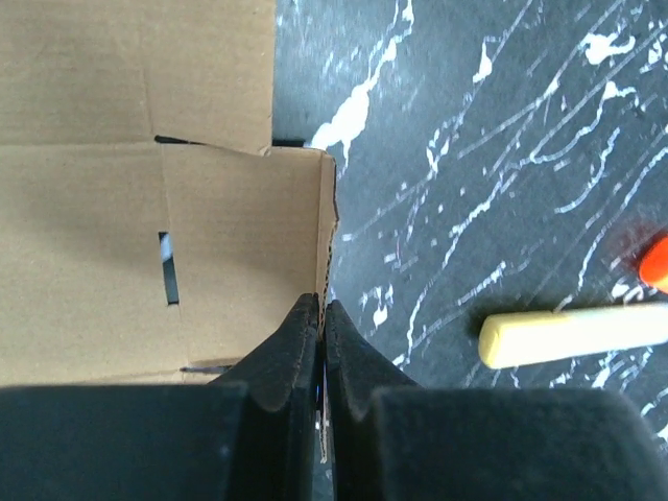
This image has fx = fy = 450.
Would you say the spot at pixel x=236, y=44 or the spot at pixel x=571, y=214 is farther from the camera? The spot at pixel x=571, y=214.
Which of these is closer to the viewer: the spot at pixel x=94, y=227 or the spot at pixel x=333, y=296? The spot at pixel x=94, y=227.
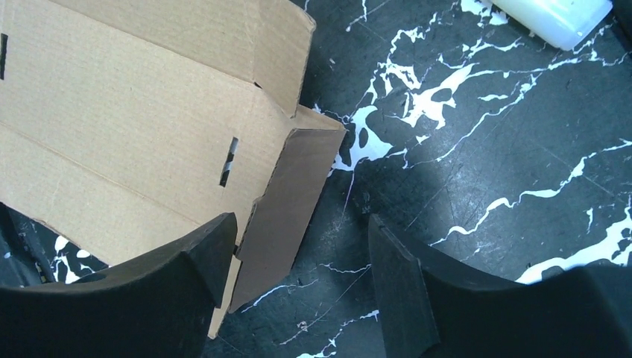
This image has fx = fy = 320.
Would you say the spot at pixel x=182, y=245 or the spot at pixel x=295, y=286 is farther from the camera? The spot at pixel x=295, y=286.
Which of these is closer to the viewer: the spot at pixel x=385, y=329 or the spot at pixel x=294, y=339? The spot at pixel x=385, y=329.
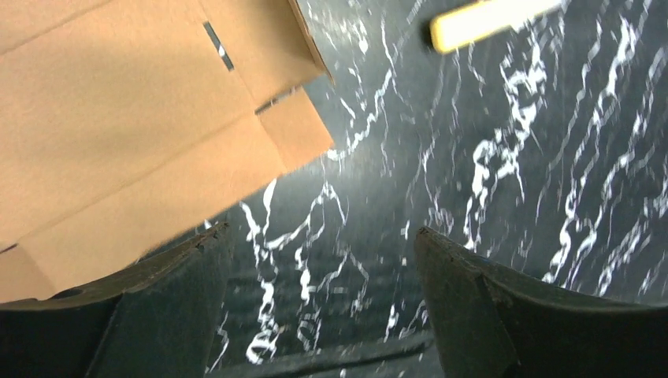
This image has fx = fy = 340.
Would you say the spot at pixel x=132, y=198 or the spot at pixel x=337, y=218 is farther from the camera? The spot at pixel x=337, y=218.
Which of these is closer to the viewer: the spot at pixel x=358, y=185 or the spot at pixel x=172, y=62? The spot at pixel x=172, y=62.
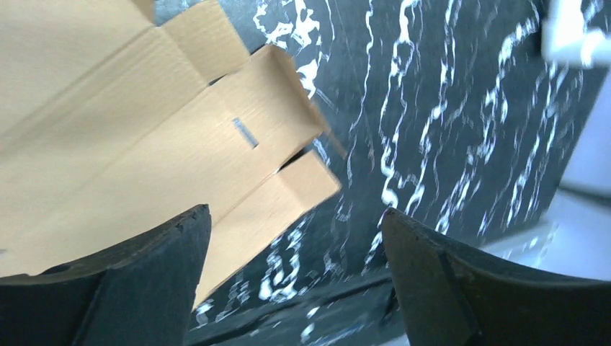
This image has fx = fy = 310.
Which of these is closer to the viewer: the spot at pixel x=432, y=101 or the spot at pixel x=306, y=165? The spot at pixel x=306, y=165.
